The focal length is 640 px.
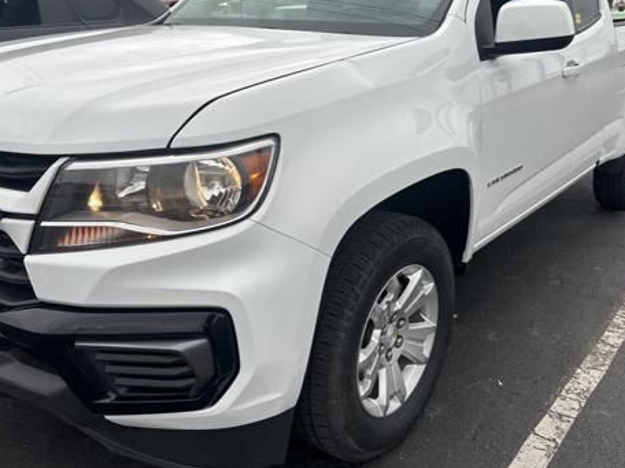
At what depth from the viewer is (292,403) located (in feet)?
5.75

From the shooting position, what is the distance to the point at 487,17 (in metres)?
2.54

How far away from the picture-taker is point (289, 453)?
236 cm

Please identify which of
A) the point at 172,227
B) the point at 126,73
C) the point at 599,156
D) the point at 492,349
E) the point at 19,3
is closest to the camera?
the point at 172,227

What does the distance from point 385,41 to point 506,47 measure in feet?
1.83

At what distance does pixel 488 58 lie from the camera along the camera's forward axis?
96.5 inches

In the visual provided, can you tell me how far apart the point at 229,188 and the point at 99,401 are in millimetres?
619

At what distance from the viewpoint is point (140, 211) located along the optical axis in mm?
1577

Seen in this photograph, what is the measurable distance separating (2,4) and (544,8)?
388 centimetres

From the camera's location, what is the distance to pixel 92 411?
1666 mm

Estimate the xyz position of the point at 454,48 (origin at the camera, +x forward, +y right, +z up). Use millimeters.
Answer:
(2295, 522, 684)

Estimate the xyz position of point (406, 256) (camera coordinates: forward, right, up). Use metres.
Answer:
(2.08, 0.31, -0.07)

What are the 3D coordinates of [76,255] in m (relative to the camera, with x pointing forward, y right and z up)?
(1.56, -0.55, -0.05)

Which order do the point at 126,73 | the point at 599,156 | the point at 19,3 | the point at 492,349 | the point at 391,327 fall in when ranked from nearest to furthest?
the point at 126,73 < the point at 391,327 < the point at 492,349 < the point at 599,156 < the point at 19,3

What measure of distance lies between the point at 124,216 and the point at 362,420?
3.36ft

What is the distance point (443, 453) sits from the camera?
7.61ft

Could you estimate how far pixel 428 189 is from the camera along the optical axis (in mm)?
2388

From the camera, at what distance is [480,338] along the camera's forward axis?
3092mm

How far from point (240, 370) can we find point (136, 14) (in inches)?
168

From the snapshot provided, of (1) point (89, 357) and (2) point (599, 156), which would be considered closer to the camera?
(1) point (89, 357)

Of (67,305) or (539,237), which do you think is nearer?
(67,305)

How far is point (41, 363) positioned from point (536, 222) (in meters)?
3.88

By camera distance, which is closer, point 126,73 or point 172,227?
point 172,227
